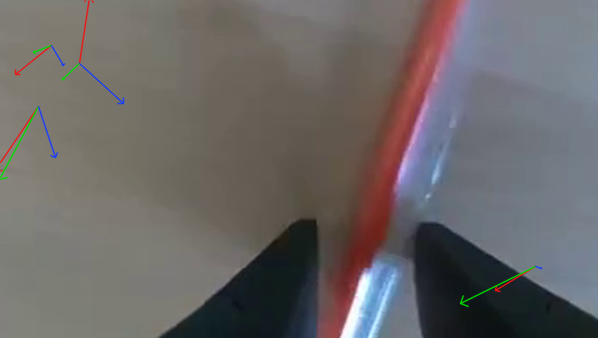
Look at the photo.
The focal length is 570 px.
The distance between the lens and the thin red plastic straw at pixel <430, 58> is 10.3 cm.
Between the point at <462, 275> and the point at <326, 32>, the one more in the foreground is the point at <462, 275>.
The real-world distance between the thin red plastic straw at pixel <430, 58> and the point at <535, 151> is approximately 2.7 cm.
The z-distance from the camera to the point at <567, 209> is 11.0 cm.
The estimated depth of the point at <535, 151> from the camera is 10.7 cm.
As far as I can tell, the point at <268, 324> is 6.6 cm from the camera.
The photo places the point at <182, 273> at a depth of 10.9 cm.
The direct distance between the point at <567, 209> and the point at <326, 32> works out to 5.8 cm.
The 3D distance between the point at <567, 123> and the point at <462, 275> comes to 4.5 cm.
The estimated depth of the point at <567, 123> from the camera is 10.7 cm.
